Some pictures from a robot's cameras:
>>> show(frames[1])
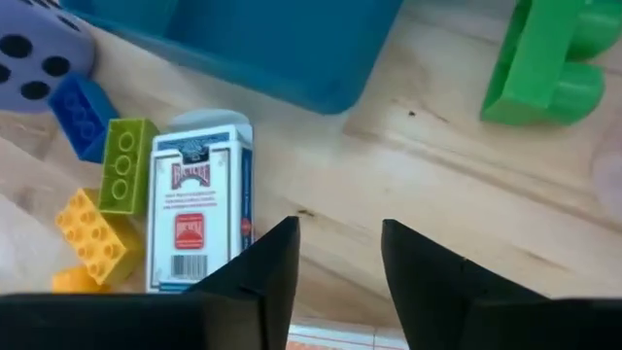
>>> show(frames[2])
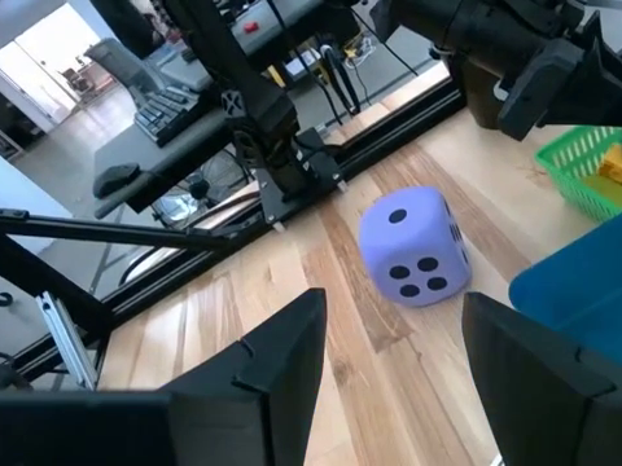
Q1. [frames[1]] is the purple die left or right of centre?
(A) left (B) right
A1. A

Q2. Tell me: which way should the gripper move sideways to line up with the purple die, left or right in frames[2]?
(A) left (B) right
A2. B

